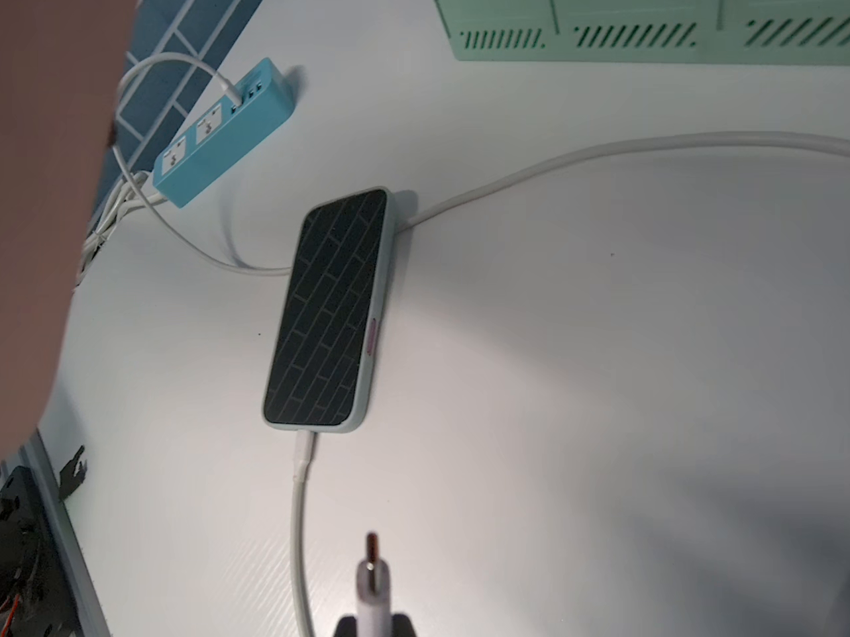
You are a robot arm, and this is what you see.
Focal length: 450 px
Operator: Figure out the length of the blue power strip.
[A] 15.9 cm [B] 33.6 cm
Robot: A
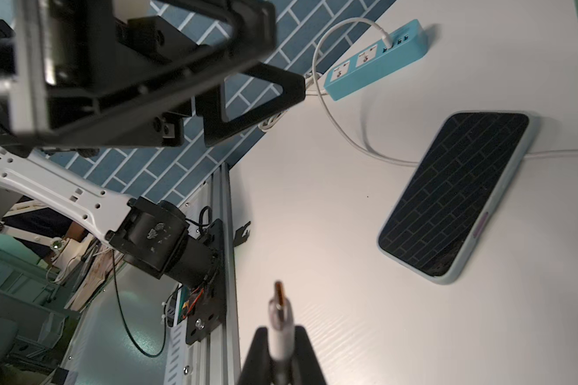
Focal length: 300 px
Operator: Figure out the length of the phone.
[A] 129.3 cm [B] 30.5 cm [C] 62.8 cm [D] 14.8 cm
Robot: D
